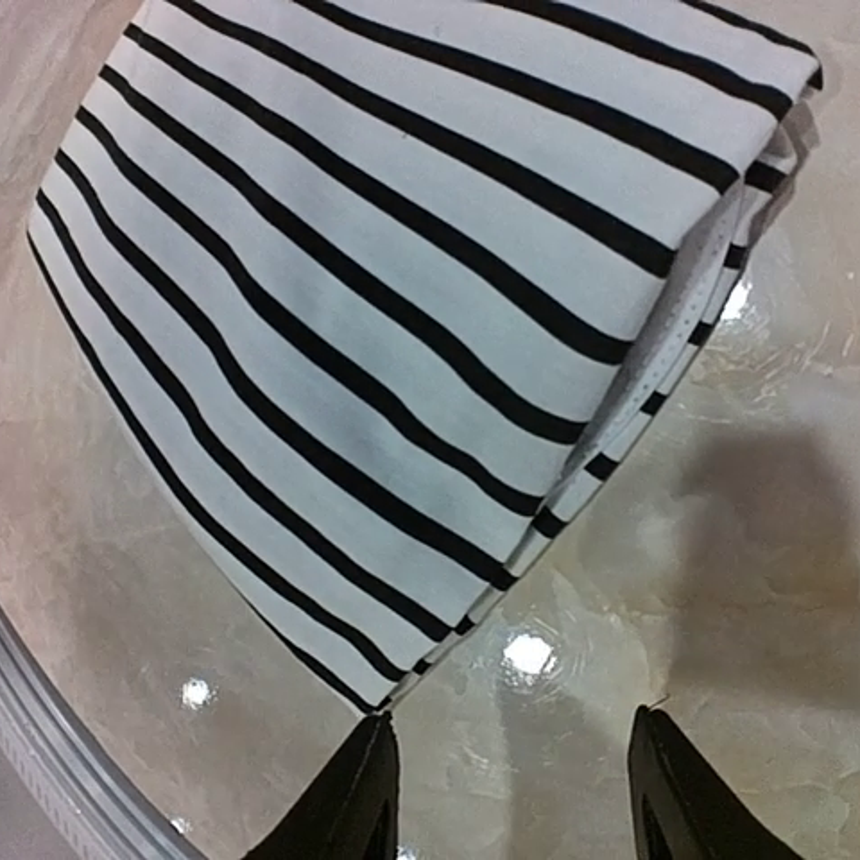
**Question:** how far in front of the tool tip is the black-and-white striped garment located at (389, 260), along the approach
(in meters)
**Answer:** Roughly 0.068 m ahead of the tips.

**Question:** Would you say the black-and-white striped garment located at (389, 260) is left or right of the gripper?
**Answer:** Confirmed: left.

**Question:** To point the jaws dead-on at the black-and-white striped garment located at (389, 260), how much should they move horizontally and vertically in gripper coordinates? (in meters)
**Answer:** Move the gripper 0.026 m left and 0.066 m up.

